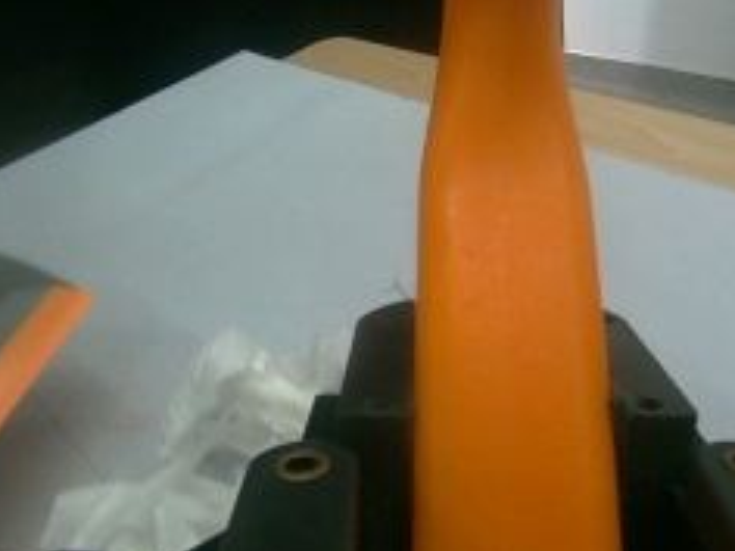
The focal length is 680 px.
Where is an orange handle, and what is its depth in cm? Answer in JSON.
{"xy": [515, 515], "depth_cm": 7.1}
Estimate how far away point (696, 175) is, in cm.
39.0
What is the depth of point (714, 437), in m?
0.239
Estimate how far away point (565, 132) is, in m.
0.088
